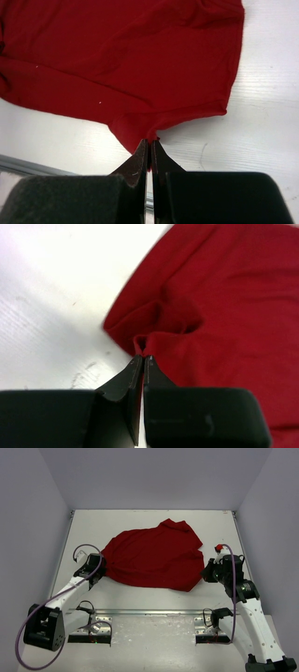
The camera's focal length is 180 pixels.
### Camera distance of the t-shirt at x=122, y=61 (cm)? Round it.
It's roughly 35 centimetres from the lens.

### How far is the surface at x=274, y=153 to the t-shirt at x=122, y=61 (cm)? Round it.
~30 centimetres

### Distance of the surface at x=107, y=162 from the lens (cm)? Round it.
Looks like 36 centimetres.

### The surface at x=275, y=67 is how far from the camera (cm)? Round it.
It's roughly 27 centimetres from the lens.

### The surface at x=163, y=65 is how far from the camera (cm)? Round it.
The surface at x=163, y=65 sits about 32 centimetres away.

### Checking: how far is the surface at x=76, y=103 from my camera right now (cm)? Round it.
I'd estimate 38 centimetres.

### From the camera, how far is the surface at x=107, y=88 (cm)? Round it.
Around 35 centimetres.

